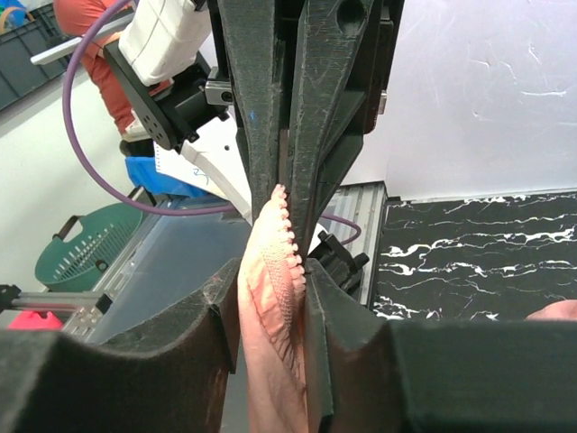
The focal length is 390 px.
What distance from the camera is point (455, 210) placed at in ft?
2.152

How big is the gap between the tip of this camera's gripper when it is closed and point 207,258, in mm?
647

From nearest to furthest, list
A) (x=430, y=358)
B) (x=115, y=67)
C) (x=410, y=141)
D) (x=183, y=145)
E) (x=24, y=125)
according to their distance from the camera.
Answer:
(x=430, y=358) < (x=115, y=67) < (x=183, y=145) < (x=410, y=141) < (x=24, y=125)

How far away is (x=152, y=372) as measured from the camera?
49mm

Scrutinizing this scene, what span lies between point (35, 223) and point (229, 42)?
7.856 feet

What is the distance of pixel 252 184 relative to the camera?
12.1 cm

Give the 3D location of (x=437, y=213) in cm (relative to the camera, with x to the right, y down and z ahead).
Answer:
(25.5, -0.5, 66.5)

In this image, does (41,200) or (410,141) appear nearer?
(410,141)

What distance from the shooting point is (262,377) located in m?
0.111

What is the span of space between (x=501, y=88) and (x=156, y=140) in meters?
0.508

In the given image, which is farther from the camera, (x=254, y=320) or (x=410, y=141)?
(x=410, y=141)

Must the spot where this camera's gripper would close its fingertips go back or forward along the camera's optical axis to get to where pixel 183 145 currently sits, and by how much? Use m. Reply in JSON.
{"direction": "forward", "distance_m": 0.303}

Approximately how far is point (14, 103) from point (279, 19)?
2.460 metres

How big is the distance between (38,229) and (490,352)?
8.165 ft

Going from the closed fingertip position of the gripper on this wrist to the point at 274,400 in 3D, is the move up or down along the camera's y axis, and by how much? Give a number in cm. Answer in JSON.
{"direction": "down", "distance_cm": 3.3}

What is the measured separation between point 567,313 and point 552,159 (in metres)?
0.344

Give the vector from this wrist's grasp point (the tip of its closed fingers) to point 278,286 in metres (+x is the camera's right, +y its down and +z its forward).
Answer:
(0.004, 0.001, -0.039)

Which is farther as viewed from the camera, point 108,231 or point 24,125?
point 24,125

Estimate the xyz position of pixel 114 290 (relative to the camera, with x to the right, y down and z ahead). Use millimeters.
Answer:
(-353, 151, 792)

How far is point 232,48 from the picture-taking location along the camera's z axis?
11.8 centimetres

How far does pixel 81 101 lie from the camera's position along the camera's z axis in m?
2.342

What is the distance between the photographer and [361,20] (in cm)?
11.3

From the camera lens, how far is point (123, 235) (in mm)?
1287

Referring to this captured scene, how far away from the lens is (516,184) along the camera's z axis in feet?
2.151

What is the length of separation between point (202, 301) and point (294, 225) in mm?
37

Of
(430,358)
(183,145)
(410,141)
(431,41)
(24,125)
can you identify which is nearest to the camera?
(430,358)

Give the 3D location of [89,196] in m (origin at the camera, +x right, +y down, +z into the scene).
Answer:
(-1.212, -0.124, 2.378)
